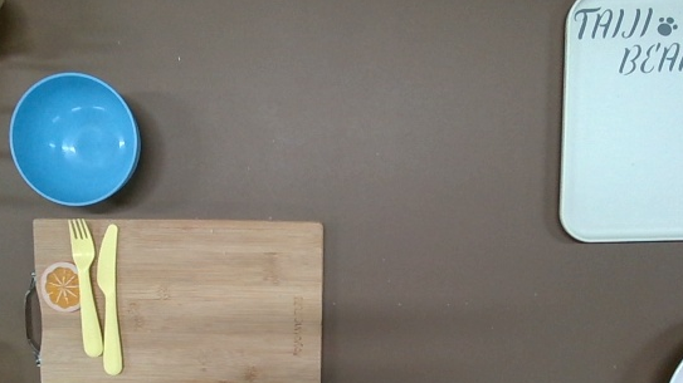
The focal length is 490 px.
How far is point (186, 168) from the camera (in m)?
0.552
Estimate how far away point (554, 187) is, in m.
0.539
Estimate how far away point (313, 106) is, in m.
0.539
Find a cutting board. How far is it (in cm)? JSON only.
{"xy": [205, 334], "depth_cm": 55.8}
